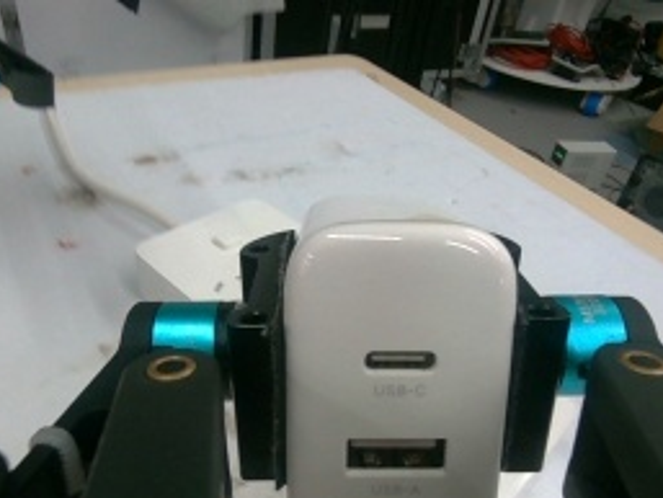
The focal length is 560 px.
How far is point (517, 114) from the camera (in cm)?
239.0
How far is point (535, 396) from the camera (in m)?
0.088
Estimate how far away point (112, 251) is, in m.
0.330
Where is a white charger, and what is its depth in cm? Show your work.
Position in the image: (401, 287)
Opposite edges: (287, 389), (503, 404)
Size in pixels = sqrt((503 - 287)^2 + (404 - 389)^2) = 217 px
Real size ≈ 3.3 cm
Distance from the camera = focal length * real size / size in pixels = 560 * 3.3 / 217 = 8.5 cm
